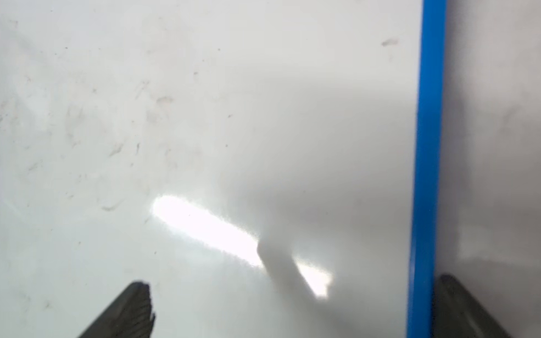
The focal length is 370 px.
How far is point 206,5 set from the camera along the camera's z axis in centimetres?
13.6

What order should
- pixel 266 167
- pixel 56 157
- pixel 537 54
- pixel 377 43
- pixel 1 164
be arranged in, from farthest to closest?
pixel 1 164, pixel 56 157, pixel 266 167, pixel 377 43, pixel 537 54

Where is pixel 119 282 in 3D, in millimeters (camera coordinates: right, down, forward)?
(-63, 43, 168)

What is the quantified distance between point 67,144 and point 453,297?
6.60 inches

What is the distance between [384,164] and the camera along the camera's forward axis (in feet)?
0.34

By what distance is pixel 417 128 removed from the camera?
0.324 feet

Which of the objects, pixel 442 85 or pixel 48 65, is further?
pixel 48 65

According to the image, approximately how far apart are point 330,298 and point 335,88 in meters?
0.06

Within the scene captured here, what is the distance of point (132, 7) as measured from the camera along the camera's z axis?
155 mm

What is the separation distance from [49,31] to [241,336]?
0.16 metres

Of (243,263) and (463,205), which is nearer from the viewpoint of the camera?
(463,205)

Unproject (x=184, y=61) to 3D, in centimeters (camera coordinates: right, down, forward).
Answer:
(-3.4, -4.0, 14.2)

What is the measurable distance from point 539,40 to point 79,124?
177 millimetres

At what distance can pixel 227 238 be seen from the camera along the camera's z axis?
5.48 inches

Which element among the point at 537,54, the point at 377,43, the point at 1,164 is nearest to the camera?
the point at 537,54

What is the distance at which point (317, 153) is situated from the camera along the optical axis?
117 mm

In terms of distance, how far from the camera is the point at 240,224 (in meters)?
0.14

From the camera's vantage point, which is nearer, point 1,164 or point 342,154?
point 342,154

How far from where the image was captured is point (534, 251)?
8.6cm

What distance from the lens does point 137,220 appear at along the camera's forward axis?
161 millimetres

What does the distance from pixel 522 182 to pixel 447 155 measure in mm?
17

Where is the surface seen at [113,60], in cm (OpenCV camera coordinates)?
(-6.9, -4.5, 16.0)

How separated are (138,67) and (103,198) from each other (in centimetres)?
5.6
